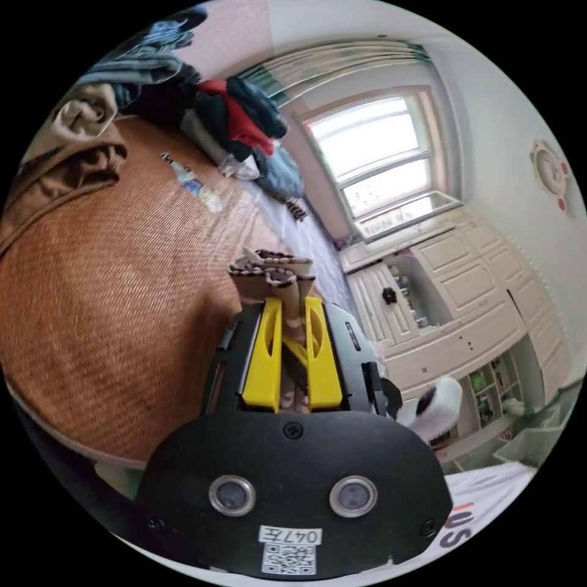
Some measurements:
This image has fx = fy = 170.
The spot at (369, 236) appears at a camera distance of 10 feet.
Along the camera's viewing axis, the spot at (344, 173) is 9 feet out.
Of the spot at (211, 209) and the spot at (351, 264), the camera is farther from the spot at (351, 264).
